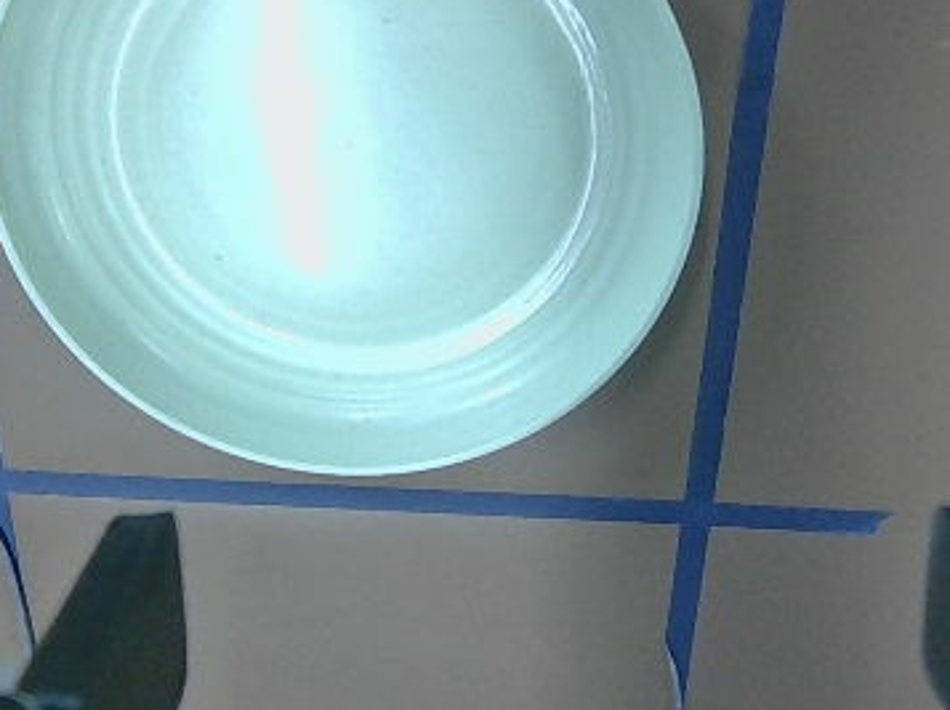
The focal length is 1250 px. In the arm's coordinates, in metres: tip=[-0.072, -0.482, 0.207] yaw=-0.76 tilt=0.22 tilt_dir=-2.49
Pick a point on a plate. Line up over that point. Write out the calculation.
Plate: pixel (339, 113)
Going straight down, the gripper lands at: (543, 76)
Gap right in the picture ≈ -0.057 m
Gap up in the picture ≈ -0.011 m
Picture right, in the arm's axes = (cos(yaw), sin(yaw)) = (cos(-0.76), sin(-0.76)) = (0.725, -0.689)
Picture up, in the arm's axes = (-sin(yaw), cos(yaw)) = (0.689, 0.725)
Move = gap right × picture right + gap up × picture up = -0.057 × (0.725, -0.689) + (-0.011) × (0.689, 0.725) = (-0.049, 0.031) m
Target = tip + move = (-0.072, -0.482) + (-0.049, 0.031) = (-0.121, -0.451) m
Distance to move = √((-0.049)² + 0.031²) = 0.058 m
Lined up before moving (within 0.02 m)? 0.058 ≥ 0.02, so no
